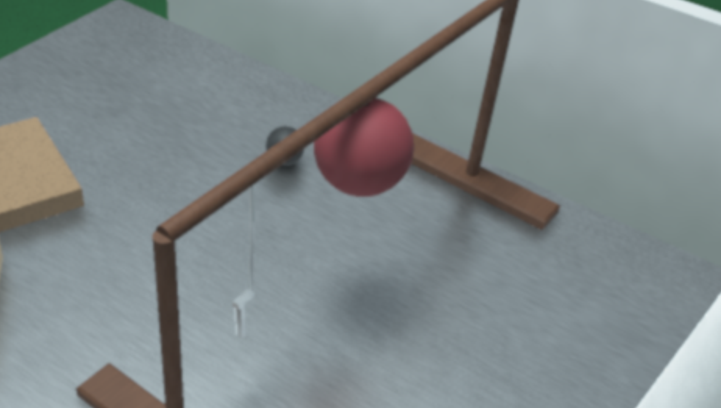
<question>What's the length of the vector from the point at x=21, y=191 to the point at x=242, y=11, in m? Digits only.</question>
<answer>0.411</answer>
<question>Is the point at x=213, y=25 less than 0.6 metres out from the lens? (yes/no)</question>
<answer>no</answer>
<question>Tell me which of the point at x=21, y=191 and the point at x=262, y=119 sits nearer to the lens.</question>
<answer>point at x=21, y=191</answer>
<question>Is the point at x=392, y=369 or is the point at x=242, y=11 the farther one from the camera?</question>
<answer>point at x=242, y=11</answer>
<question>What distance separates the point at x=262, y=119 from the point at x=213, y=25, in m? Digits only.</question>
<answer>0.272</answer>
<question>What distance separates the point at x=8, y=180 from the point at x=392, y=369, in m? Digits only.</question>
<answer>0.352</answer>
